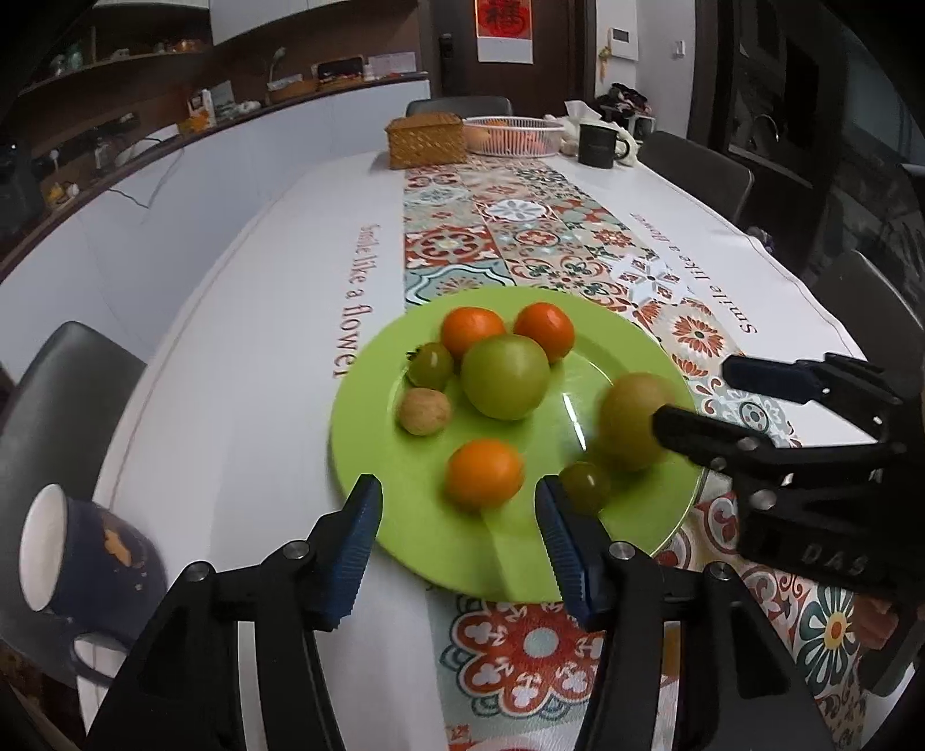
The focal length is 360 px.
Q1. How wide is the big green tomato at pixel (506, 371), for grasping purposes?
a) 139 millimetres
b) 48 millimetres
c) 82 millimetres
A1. b

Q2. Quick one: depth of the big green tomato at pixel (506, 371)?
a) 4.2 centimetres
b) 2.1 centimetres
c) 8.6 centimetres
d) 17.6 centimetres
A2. d

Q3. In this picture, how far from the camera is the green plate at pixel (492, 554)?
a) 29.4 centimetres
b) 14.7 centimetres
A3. b

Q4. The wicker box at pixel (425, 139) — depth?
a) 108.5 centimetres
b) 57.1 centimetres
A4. b

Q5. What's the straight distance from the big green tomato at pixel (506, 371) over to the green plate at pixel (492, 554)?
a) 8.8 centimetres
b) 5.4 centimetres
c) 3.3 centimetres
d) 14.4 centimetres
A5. a

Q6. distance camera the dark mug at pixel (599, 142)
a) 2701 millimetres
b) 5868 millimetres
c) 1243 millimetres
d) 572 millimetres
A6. d

